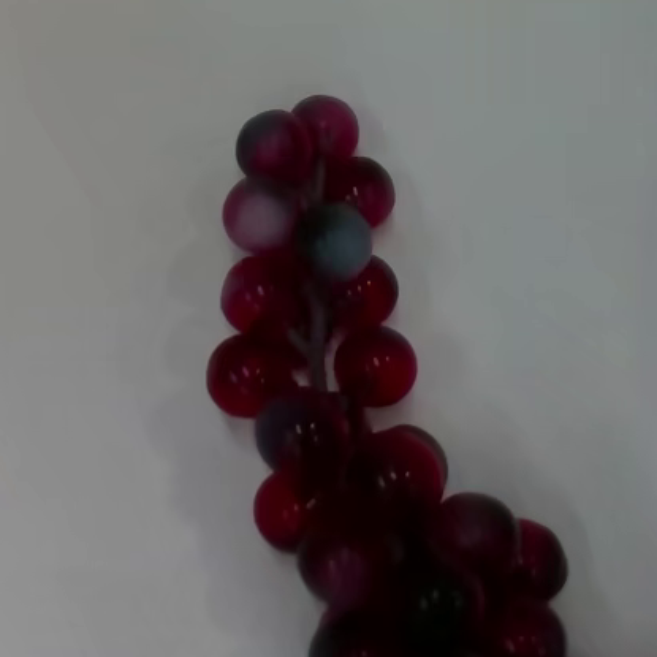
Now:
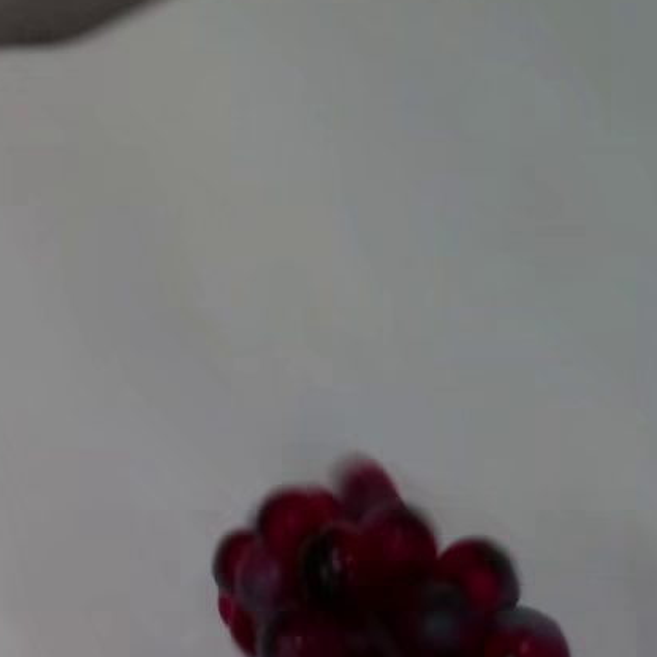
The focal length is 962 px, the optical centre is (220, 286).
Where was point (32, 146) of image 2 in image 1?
out of view
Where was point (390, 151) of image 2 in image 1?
out of view
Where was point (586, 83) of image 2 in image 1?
out of view
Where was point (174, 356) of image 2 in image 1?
out of view
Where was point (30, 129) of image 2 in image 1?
out of view
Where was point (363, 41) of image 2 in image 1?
out of view
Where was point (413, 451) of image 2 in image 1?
[388, 84]
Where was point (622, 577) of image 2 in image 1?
[639, 241]
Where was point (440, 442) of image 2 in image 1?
[424, 72]
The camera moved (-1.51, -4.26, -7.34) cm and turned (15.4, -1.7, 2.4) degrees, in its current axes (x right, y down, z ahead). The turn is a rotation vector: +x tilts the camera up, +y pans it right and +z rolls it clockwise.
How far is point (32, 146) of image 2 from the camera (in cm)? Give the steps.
Same point in image 1: out of view, so can't triangulate
Depth by eye ≈ 42.0 cm
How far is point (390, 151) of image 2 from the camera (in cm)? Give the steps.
Same point in image 1: out of view, so can't triangulate
Depth by eye ≈ 38.8 cm
